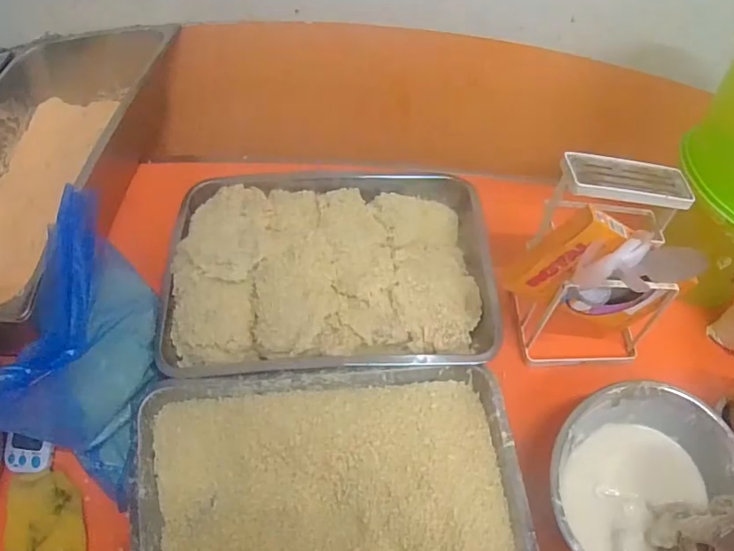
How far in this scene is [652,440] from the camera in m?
0.518

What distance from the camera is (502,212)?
0.833 m

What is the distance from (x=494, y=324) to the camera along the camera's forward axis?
0.589 metres

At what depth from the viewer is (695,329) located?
0.635 metres

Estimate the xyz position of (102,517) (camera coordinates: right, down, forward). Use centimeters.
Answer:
(-29.5, 23.0, 48.6)

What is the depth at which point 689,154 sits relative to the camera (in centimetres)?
56.3

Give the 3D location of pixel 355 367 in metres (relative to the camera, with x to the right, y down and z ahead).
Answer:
(-0.012, 0.092, 0.549)

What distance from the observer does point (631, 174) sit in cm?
51.2

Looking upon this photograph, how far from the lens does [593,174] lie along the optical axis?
50.4 cm

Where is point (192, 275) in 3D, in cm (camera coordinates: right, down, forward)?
(-19.8, -0.6, 59.4)

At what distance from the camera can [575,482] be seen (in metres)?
0.508

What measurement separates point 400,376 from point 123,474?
1.042ft

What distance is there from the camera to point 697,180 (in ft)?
1.804
